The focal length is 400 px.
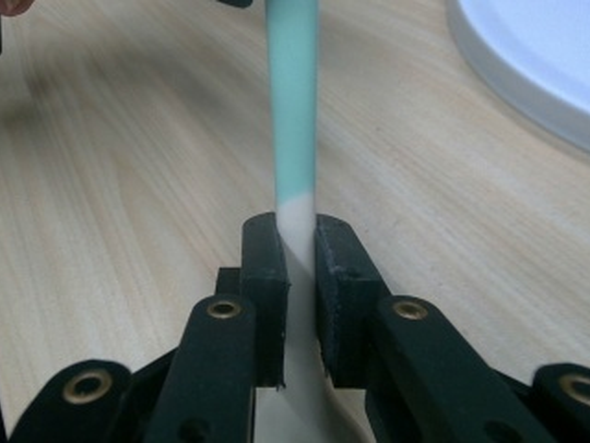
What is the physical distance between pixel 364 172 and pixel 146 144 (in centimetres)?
9.0

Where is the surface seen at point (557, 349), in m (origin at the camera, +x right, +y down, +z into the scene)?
(0.065, 0.032, 0.106)

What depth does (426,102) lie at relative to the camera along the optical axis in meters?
0.15

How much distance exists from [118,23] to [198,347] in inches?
8.77

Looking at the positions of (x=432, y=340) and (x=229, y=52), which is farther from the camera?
(x=229, y=52)

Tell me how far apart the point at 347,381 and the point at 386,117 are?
4.18 inches

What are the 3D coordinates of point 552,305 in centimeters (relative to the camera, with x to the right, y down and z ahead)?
(6.7, 2.2, 11.1)

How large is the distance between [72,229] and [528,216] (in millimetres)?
154

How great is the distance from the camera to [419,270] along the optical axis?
0.394 feet

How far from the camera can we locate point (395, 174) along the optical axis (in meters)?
0.14

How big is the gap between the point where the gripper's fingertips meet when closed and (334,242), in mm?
29

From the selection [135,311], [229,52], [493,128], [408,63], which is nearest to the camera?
[135,311]

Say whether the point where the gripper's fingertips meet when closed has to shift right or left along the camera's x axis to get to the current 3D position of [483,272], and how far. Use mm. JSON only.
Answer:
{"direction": "right", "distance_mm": 55}

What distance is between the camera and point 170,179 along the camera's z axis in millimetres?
150

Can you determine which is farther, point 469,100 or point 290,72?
point 469,100

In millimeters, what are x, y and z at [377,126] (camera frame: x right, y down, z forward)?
(30, -35, 151)

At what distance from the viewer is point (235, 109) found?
0.546 ft

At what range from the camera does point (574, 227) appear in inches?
4.80

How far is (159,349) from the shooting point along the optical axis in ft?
0.38

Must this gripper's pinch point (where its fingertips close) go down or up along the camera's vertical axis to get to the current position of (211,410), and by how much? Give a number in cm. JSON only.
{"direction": "down", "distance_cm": 1.6}

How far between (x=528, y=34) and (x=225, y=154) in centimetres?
11.8

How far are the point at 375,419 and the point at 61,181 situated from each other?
0.491ft

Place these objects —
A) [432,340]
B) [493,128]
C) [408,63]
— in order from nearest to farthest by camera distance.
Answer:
[432,340] → [493,128] → [408,63]

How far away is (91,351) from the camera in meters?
0.12

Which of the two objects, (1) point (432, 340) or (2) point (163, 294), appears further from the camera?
(2) point (163, 294)

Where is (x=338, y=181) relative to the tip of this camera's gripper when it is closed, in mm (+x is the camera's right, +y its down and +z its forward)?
(16, -20, 27)

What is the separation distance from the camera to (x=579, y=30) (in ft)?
0.49
